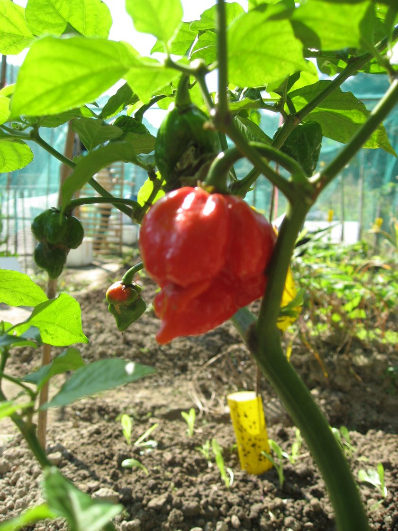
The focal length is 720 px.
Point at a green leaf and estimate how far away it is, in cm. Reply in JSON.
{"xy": [67, 74], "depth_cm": 30.8}
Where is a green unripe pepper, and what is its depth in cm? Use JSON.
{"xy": [185, 141], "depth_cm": 34.4}
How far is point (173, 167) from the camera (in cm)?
35.4
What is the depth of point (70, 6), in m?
0.46
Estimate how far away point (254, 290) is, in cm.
32.1
